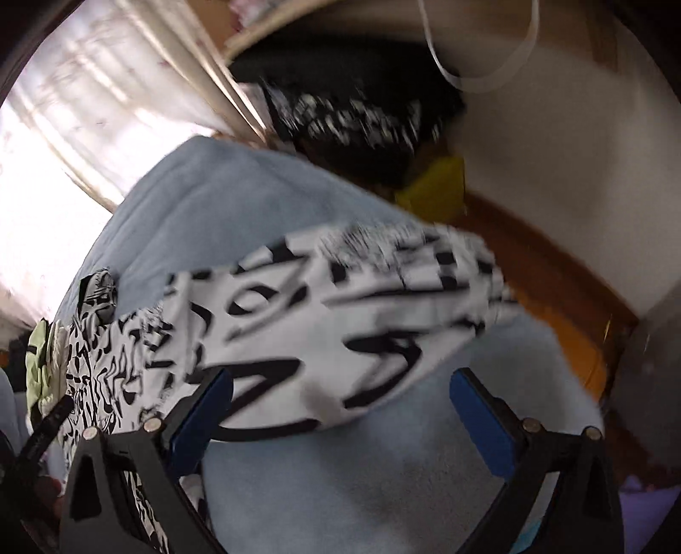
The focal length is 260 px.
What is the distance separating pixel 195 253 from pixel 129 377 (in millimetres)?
222

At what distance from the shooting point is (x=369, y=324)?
0.518 ft

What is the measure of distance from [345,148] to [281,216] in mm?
353

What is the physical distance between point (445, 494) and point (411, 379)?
0.255 feet

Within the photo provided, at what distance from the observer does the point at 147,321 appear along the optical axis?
12.53 inches

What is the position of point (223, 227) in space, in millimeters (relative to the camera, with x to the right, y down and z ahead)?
(-173, -98, 344)

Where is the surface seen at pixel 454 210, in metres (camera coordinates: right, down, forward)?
(0.345, -0.253, 0.706)

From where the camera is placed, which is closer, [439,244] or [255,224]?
[439,244]

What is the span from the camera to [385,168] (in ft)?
1.764

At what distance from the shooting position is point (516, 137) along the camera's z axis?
403 millimetres

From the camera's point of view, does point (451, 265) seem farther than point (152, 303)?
No

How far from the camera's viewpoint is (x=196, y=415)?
0.075 metres

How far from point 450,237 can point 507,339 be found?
9.6cm

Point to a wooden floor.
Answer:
(545,281)

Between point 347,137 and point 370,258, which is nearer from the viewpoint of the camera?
point 370,258

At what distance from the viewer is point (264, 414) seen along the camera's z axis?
14.6cm

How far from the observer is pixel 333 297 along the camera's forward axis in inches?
6.89

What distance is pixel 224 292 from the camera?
262 millimetres
